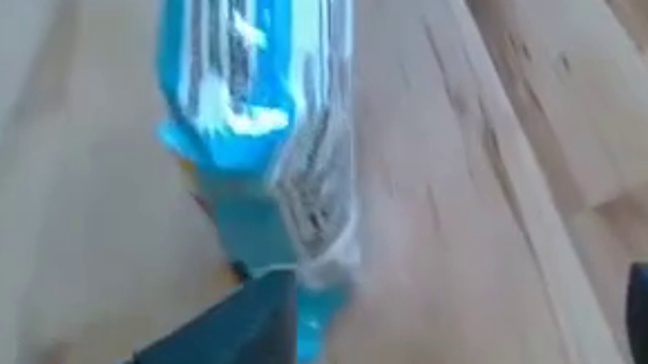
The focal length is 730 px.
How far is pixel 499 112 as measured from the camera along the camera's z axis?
0.765ft

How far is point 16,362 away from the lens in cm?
25.5

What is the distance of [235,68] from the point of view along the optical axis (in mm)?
142

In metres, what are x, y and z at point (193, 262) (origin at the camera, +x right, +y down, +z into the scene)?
(-0.043, 0.027, 0.249)

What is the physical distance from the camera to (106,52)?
355 millimetres

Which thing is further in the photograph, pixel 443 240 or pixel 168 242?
pixel 168 242

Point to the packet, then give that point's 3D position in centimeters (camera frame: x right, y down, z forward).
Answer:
(258, 14), at (-1.3, -3.4, 14.7)

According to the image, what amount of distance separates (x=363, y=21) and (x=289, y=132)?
0.530ft

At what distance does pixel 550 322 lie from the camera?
0.183m

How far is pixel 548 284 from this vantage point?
19.0cm

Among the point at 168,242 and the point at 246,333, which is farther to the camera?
the point at 168,242

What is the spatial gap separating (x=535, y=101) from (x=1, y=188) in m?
0.226

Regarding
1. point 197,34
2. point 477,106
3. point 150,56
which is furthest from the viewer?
point 150,56

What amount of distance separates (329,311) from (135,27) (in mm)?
210

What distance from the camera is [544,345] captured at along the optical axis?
0.180m

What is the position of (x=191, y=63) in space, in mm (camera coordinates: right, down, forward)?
(-25, -22, 140)

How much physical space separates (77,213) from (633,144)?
206 millimetres

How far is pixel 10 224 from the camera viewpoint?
30.3 cm
